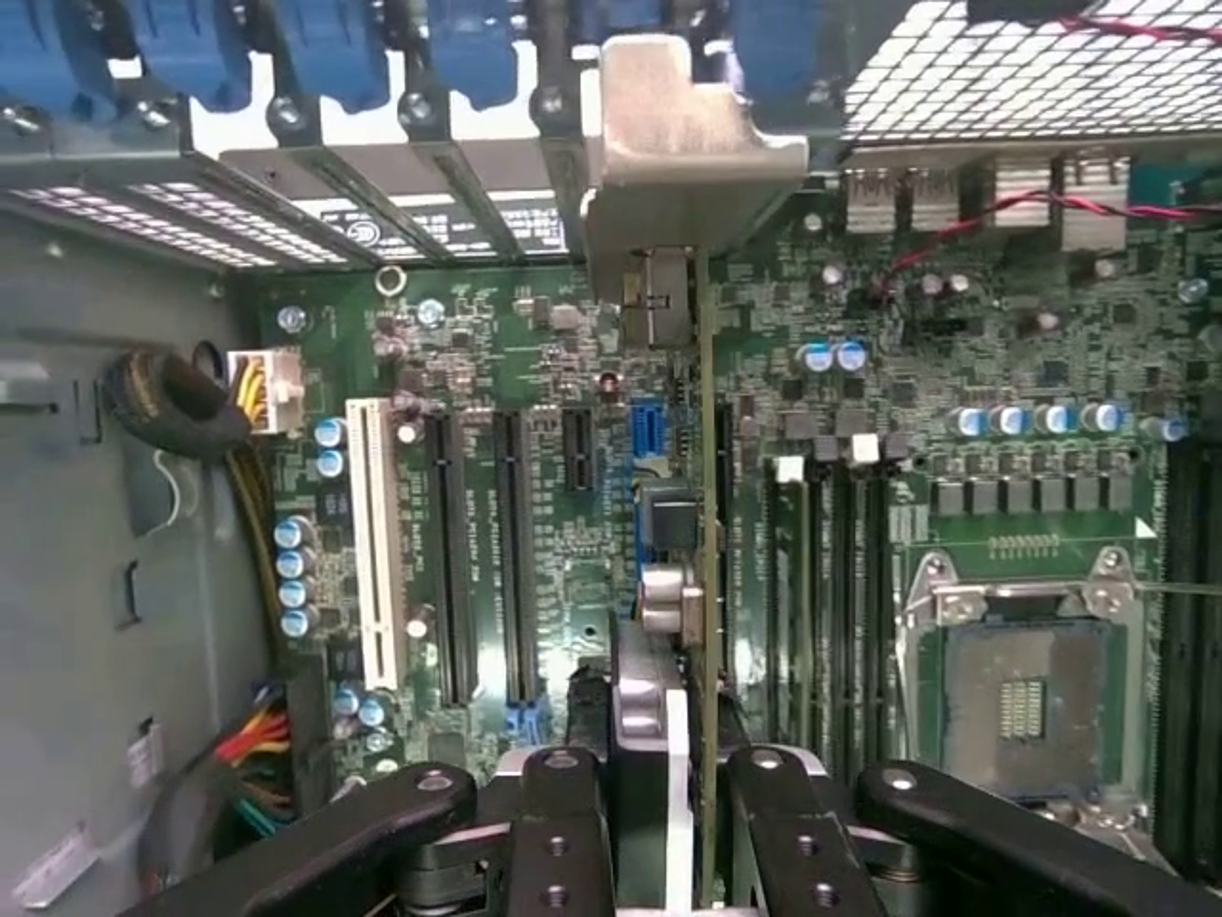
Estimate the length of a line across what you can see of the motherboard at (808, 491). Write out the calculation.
Actual size ~ 27.3 cm
Edges: (275, 472), (1164, 504)
Apparent size = sqrt((1164 - 275)**2 + (504 - 472)**2) = 890 px
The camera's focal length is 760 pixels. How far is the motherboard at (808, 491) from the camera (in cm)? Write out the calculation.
Depth = focal length * actual size / apparent size = 760 * 27.3 / 890 = 23.3 cm
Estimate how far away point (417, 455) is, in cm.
22.8
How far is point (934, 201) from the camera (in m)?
0.21
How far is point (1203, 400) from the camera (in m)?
0.22
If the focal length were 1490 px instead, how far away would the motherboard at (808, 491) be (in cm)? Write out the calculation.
Depth = focal length * actual size / apparent size = 1490 * 27.3 / 890 = 45.7 cm
